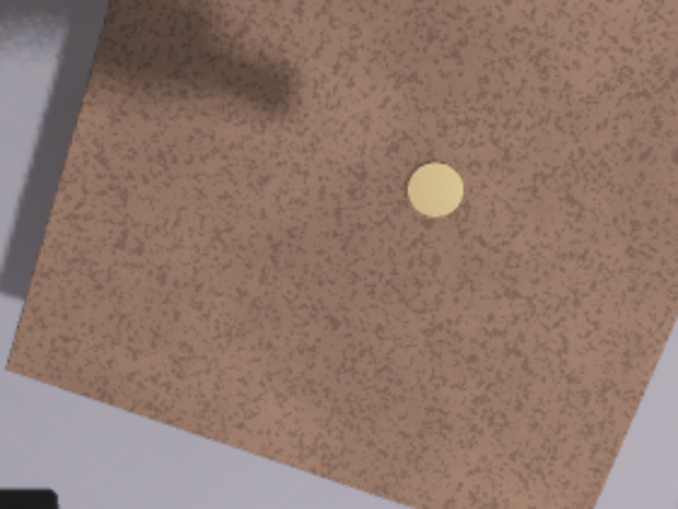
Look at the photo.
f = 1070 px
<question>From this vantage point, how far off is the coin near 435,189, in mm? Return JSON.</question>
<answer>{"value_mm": 354}</answer>
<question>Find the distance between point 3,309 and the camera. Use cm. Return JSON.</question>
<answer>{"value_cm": 45.5}</answer>
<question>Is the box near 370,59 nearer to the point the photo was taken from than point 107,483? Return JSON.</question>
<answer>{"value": true}</answer>
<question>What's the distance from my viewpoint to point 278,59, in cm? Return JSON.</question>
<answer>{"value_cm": 34.8}</answer>
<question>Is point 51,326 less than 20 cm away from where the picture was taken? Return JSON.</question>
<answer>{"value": false}</answer>
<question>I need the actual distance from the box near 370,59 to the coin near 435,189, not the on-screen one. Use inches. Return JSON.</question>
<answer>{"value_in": 1.9}</answer>
